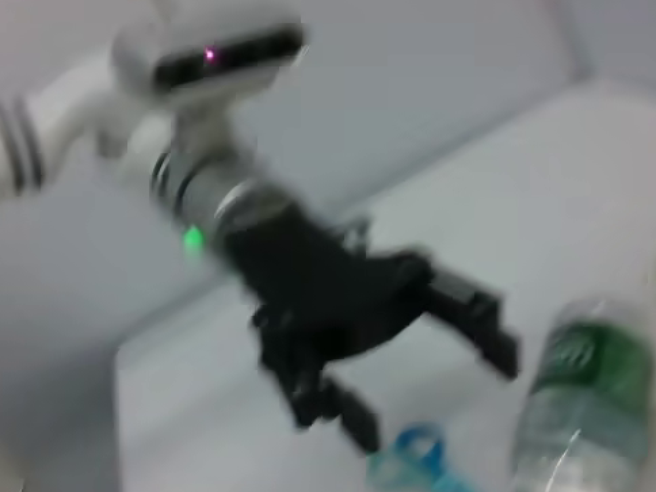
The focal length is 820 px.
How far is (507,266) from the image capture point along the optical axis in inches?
25.91

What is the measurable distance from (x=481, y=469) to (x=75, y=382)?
0.532m

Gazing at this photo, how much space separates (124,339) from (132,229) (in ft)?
0.395

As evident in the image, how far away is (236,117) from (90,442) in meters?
0.389

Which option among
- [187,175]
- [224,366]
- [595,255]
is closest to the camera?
[187,175]

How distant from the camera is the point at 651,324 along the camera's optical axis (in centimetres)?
51.8

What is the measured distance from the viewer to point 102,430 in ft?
2.928

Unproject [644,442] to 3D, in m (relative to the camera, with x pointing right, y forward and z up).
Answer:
(0.154, 0.406, -0.096)

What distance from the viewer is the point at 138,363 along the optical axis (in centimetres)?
81.9

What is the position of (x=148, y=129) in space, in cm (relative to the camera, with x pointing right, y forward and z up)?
(-10.8, 49.3, 7.0)

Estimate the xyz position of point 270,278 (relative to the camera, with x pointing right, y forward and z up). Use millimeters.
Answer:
(-30, 423, -17)

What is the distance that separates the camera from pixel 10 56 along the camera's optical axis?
786mm

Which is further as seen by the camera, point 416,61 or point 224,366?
point 416,61

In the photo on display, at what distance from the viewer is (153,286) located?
868 mm

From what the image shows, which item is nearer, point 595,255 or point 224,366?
point 595,255

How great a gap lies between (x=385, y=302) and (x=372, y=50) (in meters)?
0.506

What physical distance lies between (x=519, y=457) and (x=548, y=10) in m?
0.607

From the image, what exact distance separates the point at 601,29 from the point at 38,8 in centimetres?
53.7

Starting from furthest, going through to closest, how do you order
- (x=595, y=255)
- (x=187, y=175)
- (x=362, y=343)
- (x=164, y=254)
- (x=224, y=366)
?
(x=164, y=254) > (x=224, y=366) > (x=595, y=255) > (x=187, y=175) > (x=362, y=343)

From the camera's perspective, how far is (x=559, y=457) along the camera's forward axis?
385 mm

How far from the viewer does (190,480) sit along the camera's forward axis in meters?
0.597

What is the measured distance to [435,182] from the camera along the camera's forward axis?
0.880 meters

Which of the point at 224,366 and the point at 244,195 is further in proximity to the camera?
the point at 224,366
